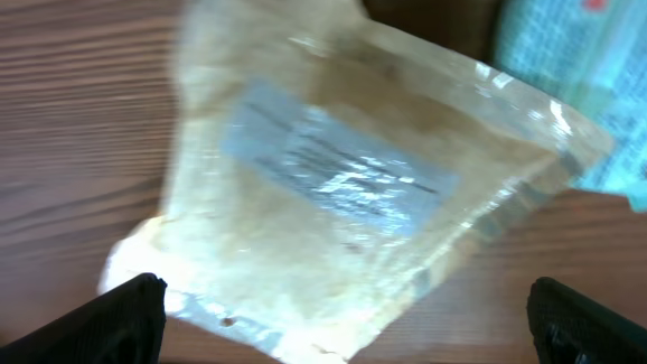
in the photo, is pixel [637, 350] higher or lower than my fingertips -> lower
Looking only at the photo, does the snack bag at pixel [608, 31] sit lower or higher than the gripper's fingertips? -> higher
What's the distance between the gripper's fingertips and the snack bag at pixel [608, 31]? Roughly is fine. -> 0.12 m
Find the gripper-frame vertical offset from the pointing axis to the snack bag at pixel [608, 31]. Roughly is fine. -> 0.06 m up
